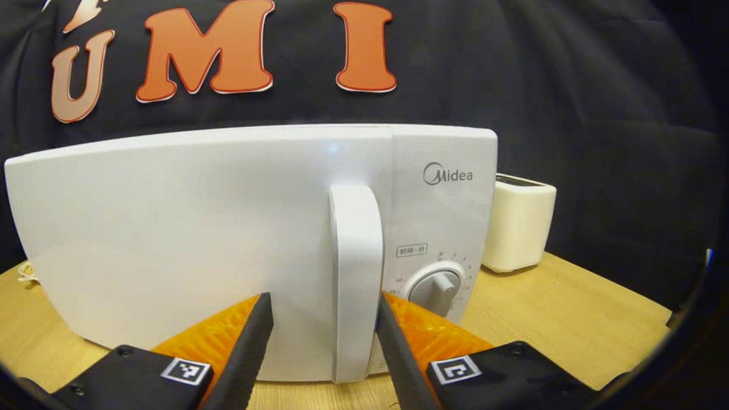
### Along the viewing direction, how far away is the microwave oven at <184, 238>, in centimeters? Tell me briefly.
The depth of the microwave oven at <184, 238> is 11.9 centimeters.

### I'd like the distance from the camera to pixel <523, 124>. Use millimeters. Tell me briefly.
Pixel <523, 124> has a depth from the camera of 717 millimeters.

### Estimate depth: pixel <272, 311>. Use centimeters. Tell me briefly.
From the viewpoint of this photo, pixel <272, 311> is 14.0 centimeters away.

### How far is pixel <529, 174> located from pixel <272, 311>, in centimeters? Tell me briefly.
Between pixel <529, 174> and pixel <272, 311>, the distance is 90.3 centimeters.

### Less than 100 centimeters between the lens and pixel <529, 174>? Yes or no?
Yes.

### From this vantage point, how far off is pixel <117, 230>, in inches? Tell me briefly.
The camera is separated from pixel <117, 230> by 4.2 inches.

